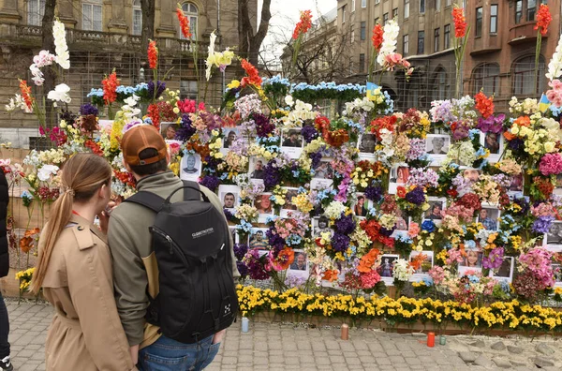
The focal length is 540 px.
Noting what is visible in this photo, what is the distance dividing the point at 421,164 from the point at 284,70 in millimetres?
9564

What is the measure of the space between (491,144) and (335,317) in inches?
95.3

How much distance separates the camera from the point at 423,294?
577 cm

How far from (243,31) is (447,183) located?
12128 millimetres

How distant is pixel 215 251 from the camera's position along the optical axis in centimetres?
243

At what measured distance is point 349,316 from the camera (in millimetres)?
5660

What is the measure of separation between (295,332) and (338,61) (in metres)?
16.5

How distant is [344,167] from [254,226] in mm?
1168

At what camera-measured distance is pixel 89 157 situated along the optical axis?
8.33 feet

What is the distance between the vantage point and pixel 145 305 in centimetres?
244

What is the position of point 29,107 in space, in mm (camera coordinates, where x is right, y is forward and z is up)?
(-3057, 6574, 951)

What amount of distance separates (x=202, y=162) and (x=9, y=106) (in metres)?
2.69

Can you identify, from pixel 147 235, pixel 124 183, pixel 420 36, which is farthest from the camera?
pixel 420 36

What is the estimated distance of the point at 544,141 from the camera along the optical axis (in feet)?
17.6

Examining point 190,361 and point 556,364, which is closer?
point 190,361

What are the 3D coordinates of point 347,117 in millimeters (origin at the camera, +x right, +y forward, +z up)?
(692, 5668, 712)

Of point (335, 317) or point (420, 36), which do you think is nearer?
point (335, 317)

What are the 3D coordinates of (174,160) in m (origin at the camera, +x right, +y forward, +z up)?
(-1.16, 5.92, 0.27)

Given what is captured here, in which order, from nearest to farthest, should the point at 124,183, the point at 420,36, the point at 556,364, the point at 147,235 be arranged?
1. the point at 147,235
2. the point at 556,364
3. the point at 124,183
4. the point at 420,36

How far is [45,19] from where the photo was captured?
46.3 feet

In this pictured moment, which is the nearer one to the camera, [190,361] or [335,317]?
[190,361]

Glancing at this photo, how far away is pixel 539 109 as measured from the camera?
5512 mm

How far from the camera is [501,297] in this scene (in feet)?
18.3
